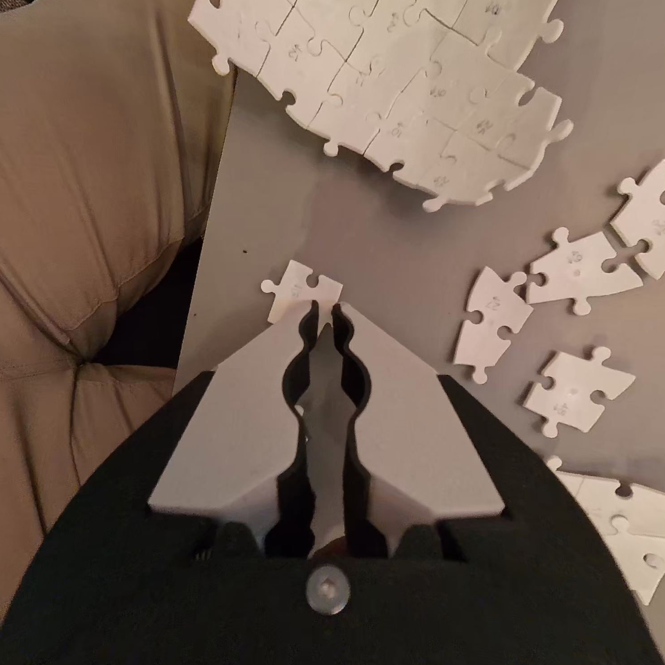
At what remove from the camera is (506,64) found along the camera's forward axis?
0.408ft

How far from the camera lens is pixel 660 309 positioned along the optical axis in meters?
0.142

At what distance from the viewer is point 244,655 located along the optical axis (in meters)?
0.042

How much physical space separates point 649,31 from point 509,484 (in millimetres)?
179

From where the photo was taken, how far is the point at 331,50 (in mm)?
138

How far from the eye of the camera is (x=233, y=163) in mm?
159

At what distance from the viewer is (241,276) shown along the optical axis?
16.0 cm

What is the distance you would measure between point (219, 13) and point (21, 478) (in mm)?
252

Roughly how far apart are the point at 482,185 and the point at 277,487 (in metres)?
0.105

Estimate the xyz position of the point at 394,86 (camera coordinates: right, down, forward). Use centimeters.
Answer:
(2.3, -9.3, 14.0)

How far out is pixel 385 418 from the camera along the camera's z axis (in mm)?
82

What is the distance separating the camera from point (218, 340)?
16.2 cm

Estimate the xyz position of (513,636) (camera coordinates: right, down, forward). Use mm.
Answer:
(23, 38, 45)

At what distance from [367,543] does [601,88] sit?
0.204 meters

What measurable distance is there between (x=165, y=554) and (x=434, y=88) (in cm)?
16.2

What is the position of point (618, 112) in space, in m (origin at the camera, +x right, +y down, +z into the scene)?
(0.108, -0.083, 0.142)

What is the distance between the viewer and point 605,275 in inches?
5.57
